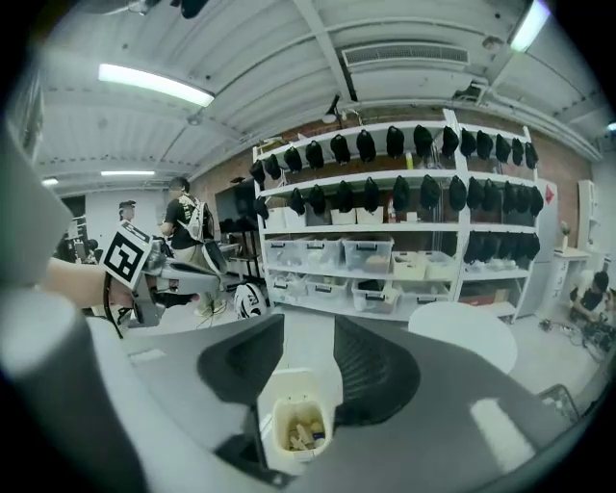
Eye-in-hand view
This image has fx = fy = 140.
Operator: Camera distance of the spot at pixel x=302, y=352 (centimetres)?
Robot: 111.3cm
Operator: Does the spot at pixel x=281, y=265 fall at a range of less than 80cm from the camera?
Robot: no
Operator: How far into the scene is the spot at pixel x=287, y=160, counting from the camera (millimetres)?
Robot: 1249mm
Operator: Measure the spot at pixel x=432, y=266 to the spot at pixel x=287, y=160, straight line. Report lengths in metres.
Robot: 1.537m
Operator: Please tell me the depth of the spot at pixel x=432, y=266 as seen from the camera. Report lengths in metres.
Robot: 0.908m
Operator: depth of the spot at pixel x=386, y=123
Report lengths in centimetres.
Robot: 89.4cm
